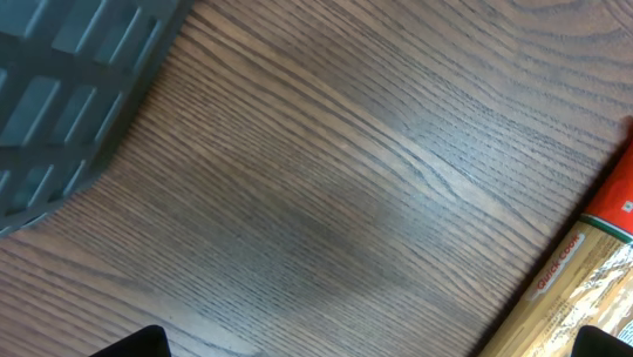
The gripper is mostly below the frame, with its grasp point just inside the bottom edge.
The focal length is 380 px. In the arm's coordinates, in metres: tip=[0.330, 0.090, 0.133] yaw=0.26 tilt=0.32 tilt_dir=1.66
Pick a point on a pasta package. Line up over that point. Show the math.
Pasta package: at (627, 269)
Where the gripper would land: (350, 236)
Gap right in the image ~ 0.160 m
Gap up in the image ~ -0.015 m
Image right, in the arm's axes = (cos(yaw), sin(yaw)) = (cos(0.26), sin(0.26)) = (0.966, 0.257)
Image up, in the arm's axes = (-sin(yaw), cos(yaw)) = (-0.257, 0.966)
Move = gap right * image right + gap up * image up = 0.160 * (0.966, 0.257) + (-0.015) * (-0.257, 0.966) = (0.158, 0.027) m
Target = tip + move = (0.330, 0.090) + (0.158, 0.027) = (0.488, 0.117) m
Length of the move = sqrt(0.158**2 + 0.027**2) = 0.160 m
Lined up to begin with (within 0.02 m)? 0.160 >= 0.02, so no
